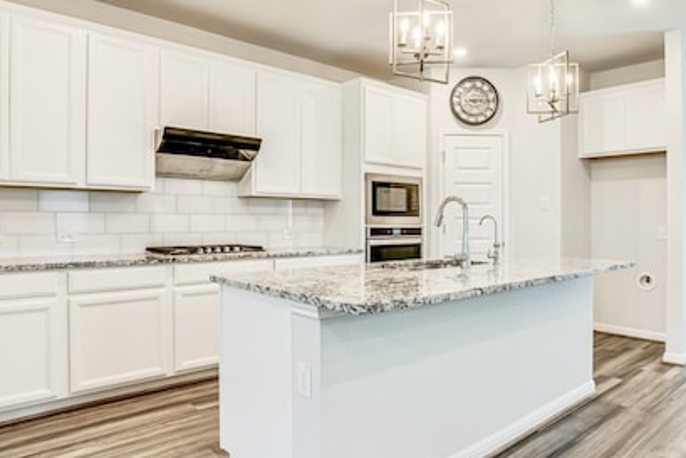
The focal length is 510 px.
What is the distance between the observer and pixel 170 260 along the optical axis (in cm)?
364

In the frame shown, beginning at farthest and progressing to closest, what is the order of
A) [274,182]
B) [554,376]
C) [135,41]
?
[274,182]
[135,41]
[554,376]

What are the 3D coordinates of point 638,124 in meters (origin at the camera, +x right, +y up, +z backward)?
(2.80, 0.99, -4.50)

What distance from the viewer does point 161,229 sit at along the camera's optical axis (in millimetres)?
4124

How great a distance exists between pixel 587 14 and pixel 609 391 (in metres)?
2.77

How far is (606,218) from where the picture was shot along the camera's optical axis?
16.5ft

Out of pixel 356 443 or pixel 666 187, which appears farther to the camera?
pixel 666 187

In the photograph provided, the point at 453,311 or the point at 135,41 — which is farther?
the point at 135,41

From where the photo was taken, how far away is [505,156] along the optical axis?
198 inches

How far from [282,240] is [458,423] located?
2.79 metres

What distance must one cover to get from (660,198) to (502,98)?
185cm

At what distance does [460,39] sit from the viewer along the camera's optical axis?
4.32 meters

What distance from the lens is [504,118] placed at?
5.06 metres

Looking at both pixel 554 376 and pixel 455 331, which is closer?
pixel 455 331

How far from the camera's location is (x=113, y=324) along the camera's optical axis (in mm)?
3442

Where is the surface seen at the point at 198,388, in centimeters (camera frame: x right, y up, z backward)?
(-97, -110, -375)

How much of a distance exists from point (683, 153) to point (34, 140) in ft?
15.3

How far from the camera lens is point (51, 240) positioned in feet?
12.1

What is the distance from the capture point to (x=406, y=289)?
1921 mm

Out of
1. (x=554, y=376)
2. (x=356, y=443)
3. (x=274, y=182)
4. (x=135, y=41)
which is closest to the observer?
(x=356, y=443)

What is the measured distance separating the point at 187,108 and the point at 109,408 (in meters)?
2.08

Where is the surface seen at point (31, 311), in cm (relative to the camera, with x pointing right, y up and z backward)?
(-174, -46, -318)

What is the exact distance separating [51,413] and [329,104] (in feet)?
10.1
